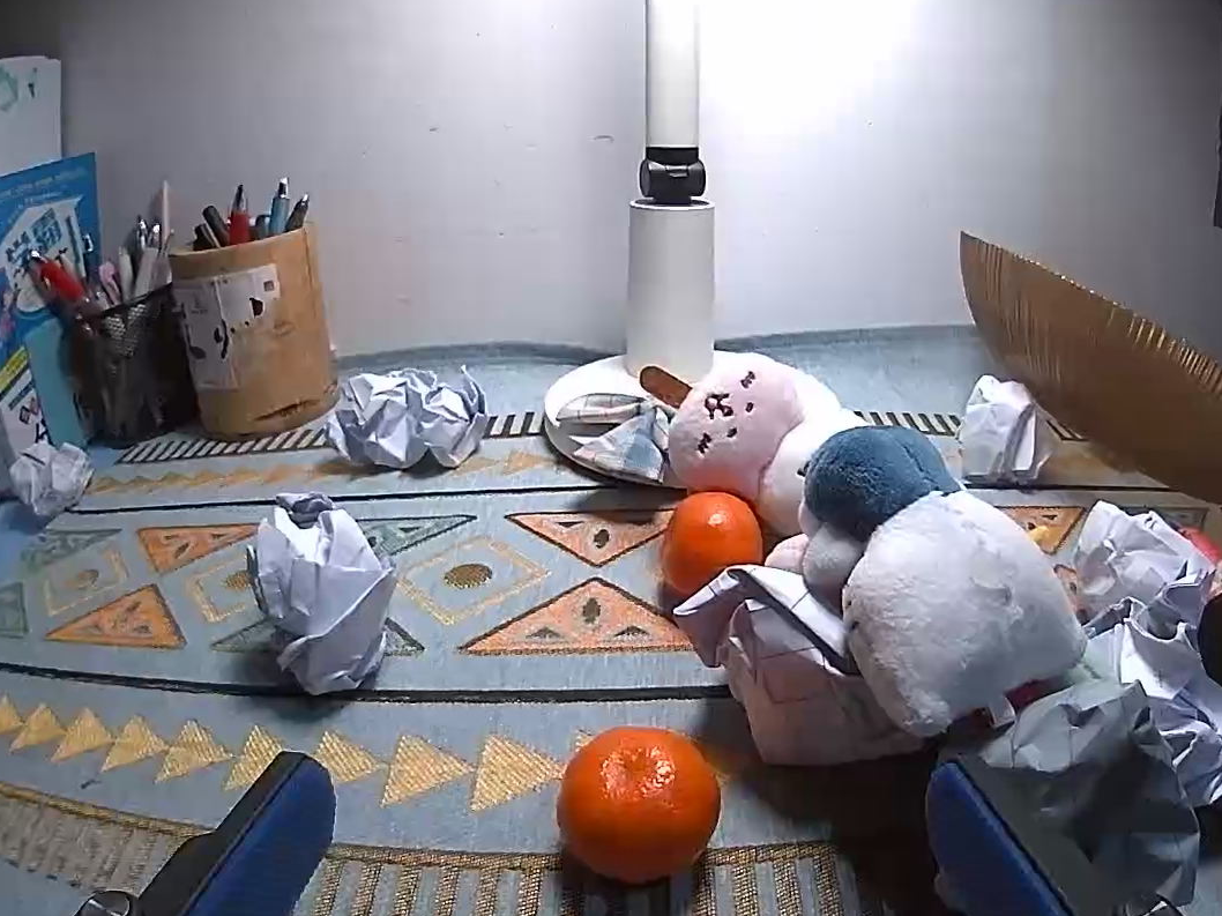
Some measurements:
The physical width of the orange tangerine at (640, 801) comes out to 1.5 inches.
